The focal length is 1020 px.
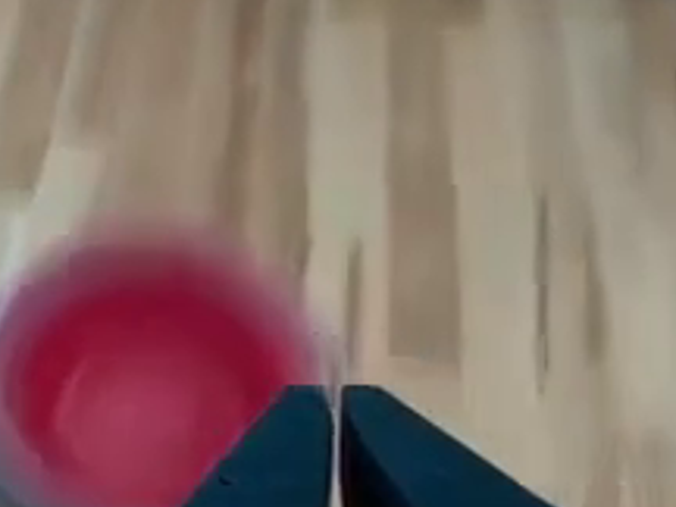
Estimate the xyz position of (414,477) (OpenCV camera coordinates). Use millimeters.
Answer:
(6, 18, 81)

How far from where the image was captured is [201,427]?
49.3 cm

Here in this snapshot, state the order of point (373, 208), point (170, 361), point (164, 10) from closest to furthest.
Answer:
1. point (170, 361)
2. point (373, 208)
3. point (164, 10)

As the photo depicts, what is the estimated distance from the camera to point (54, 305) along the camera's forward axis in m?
0.46

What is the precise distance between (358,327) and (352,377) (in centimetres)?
3.4

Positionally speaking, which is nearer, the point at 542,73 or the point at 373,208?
the point at 373,208

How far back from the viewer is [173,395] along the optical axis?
498 mm

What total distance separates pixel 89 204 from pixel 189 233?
0.215 ft

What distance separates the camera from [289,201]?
64.6cm

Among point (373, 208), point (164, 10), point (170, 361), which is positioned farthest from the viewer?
point (164, 10)

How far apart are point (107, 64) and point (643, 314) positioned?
38.5cm

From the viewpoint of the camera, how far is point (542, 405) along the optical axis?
1.954 ft

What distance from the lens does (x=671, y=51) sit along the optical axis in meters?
0.78

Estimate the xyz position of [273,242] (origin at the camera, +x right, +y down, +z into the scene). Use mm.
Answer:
(-41, -7, 627)

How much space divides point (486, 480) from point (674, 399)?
1.855ft

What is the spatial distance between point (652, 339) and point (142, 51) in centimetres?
38.3

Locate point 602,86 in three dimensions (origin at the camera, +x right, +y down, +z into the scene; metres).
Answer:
(0.186, -0.120, 0.750)

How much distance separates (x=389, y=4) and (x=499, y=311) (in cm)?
26.5

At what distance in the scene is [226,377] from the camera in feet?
1.65

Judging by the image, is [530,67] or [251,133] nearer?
[251,133]

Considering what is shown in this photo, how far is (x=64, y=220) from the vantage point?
24.06 inches

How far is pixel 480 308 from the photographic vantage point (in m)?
0.63

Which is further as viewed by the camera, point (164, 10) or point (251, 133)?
point (164, 10)
